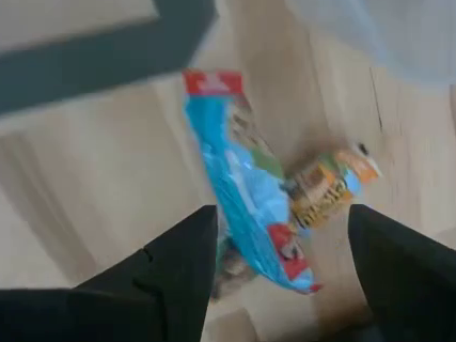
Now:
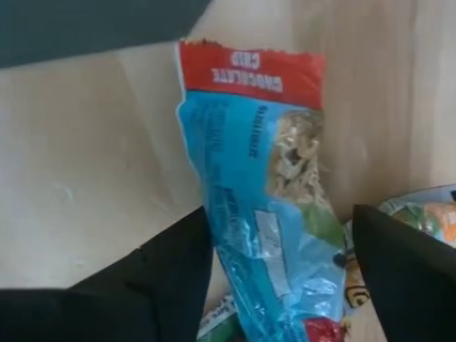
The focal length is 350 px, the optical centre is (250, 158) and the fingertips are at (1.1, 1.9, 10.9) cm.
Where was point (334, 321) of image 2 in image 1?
[285, 225]
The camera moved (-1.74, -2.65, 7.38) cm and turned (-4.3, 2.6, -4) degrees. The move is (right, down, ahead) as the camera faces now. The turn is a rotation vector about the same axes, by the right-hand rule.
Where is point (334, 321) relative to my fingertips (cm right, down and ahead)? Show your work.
Same point in image 1: (285, 225)
Lens distortion: small
With the camera's turn undone = (285, 225) rotated by (4.3, -2.6, 4) degrees = (265, 200)
Disparity in y = 200 - 321 = -121 px
Pixels from centre = 200 - 158 = 42 px
Depth = (focal length * move down - pixels from centre * move ahead) / disparity = (350 * (-2.65) - 42 * 7.38) / (-121) = (-927.5 - 309.96) / (-121) = -1237.46 / (-121) = 10.2 cm
Right of the camera = (x - centre x) * depth / focal length = (334 - 250) * 10.2 / 350 = 2.4 cm
Down from the camera = (y - centre y) * depth / focal length = (321 - 158) * 10.2 / 350 = 4.8 cm
From the fingertips = (right, down, depth) - fingertips = (2.4, 4.8, 10.2) - (1.1, 1.9, 10.9) = (1.3, 2.9, -0.7) cm
Would closing now pinch that exact spot? no
